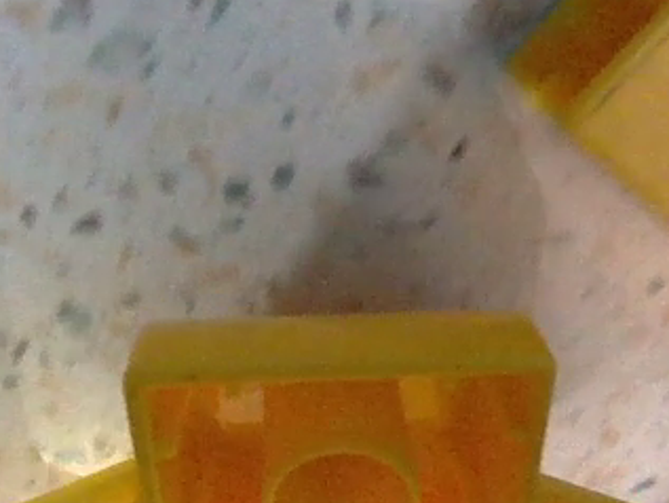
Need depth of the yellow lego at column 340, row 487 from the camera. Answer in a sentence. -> Looking through the camera, the yellow lego at column 340, row 487 is about 7.5 centimeters away.
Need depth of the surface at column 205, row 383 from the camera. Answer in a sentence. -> Looking through the camera, the surface at column 205, row 383 is about 6.4 centimeters away.
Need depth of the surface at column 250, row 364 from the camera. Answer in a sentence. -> Looking through the camera, the surface at column 250, row 364 is about 6.4 centimeters away.
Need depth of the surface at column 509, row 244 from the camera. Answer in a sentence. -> Looking through the camera, the surface at column 509, row 244 is about 8.5 centimeters away.
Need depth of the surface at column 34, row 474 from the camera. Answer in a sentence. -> Looking through the camera, the surface at column 34, row 474 is about 9.4 centimeters away.
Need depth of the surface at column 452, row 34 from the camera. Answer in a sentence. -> Looking through the camera, the surface at column 452, row 34 is about 7.4 centimeters away.
